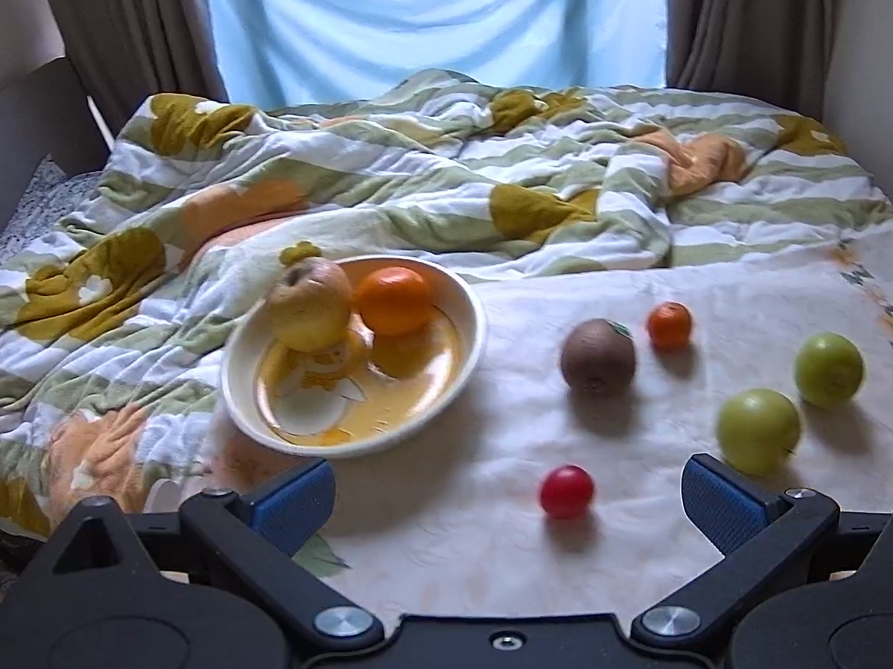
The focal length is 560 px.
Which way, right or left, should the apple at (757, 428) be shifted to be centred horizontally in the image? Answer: left
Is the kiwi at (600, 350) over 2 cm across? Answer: yes
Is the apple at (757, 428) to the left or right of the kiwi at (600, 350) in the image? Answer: right
